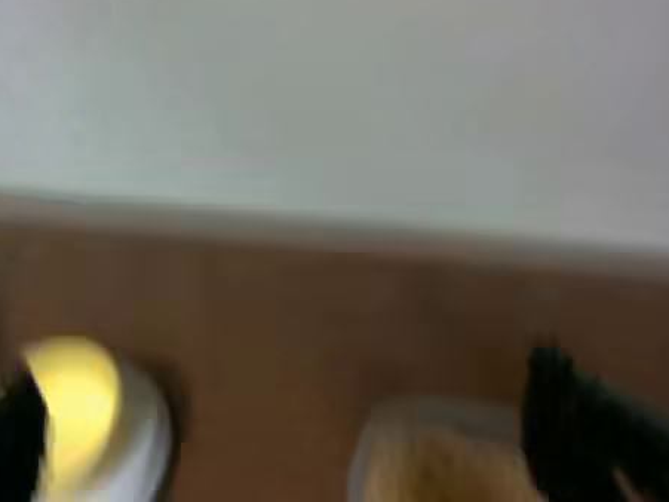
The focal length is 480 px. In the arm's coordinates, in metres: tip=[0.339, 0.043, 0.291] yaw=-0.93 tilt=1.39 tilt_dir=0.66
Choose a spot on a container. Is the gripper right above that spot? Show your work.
Container: at (439, 458)
Going straight down, the gripper lands: below the picture
Gap right in the picture ~ 0.092 m
Gap up in the picture ~ 0.118 m
Picture right, in the arm's axes = (cos(yaw), sin(yaw)) = (cos(-0.93), sin(-0.93)) = (0.598, -0.802)
Picture up, in the arm's axes = (-sin(yaw), cos(yaw)) = (0.802, 0.598)
Move = gap right * picture right + gap up * picture up = 0.092 * (0.598, -0.802) + 0.118 * (0.802, 0.598) = (0.150, -0.003) m
New position = tip + move = (0.339, 0.043) + (0.150, -0.003) = (0.489, 0.040) m
Length of the move = sqrt(0.150**2 + (-0.003)**2) = 0.150 m
Lined up (within 0.02 m)? 0.150 >= 0.02, so no
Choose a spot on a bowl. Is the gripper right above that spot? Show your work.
Bowl: at (76, 398)
Going straight down, the gripper lands: below the picture
Gap right in the picture ~ -0.171 m
Gap up in the picture ~ 0.174 m
Picture right, in the arm's axes = (cos(yaw), sin(yaw)) = (cos(-0.93), sin(-0.93)) = (0.598, -0.802)
Picture up, in the arm's axes = (-sin(yaw), cos(yaw)) = (0.802, 0.598)
Move = gap right * picture right + gap up * picture up = -0.171 * (0.598, -0.802) + 0.174 * (0.802, 0.598) = (0.037, 0.241) m
New position = tip + move = (0.339, 0.043) + (0.037, 0.241) = (0.376, 0.284) m
Length of the move = sqrt(0.037**2 + 0.241**2) = 0.244 m
Lined up (within 0.02 m)? 0.244 >= 0.02, so no
